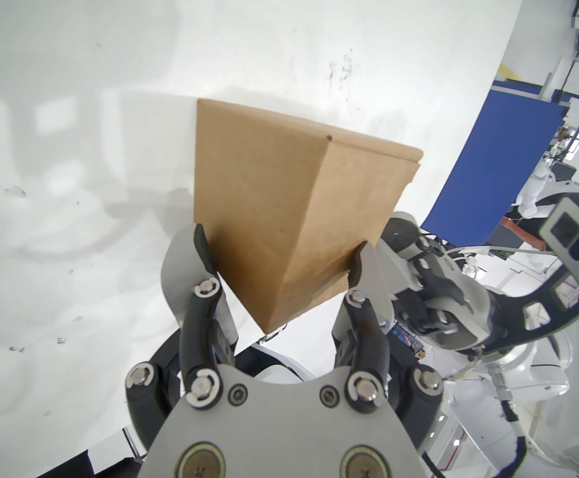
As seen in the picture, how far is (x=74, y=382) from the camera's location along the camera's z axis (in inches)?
5.36

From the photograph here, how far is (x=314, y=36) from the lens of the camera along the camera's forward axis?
120 millimetres

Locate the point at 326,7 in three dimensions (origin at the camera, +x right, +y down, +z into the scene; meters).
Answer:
(0.025, -0.136, 0.114)

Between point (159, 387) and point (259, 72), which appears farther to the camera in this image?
point (259, 72)

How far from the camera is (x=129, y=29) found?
73mm

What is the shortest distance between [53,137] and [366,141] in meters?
0.119

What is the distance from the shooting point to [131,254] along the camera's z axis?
0.395 feet

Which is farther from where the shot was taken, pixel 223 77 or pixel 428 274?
pixel 428 274

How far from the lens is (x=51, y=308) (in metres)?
0.106

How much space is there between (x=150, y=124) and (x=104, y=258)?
0.240ft

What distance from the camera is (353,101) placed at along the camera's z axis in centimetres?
16.6

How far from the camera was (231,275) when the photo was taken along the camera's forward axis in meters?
0.113

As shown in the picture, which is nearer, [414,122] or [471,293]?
[471,293]

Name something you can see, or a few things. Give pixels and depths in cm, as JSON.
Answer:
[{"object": "blue partition panel", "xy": [488, 149], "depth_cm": 73.2}]

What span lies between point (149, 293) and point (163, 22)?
142mm

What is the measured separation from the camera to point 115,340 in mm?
142

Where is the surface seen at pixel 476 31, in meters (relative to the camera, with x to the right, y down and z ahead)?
(0.233, -0.255, 0.222)

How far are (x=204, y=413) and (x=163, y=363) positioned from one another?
0.034 metres
